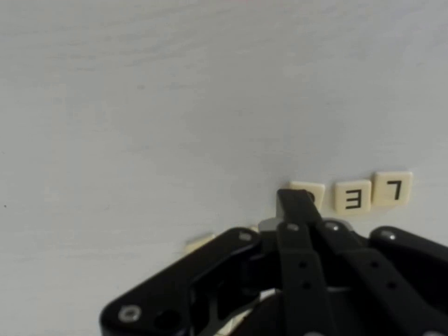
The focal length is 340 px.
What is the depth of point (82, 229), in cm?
19.3
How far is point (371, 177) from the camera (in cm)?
18.1
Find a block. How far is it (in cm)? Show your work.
Pixel: (354, 190)
Edge pixels: (334, 197), (370, 197)
Apparent span = 370 - 334 = 36 px
Actual span: about 2.0 cm
Depth = focal length * actual span / apparent span = 340 * 2.0 / 36 = 18.9 cm
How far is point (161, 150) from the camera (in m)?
0.174
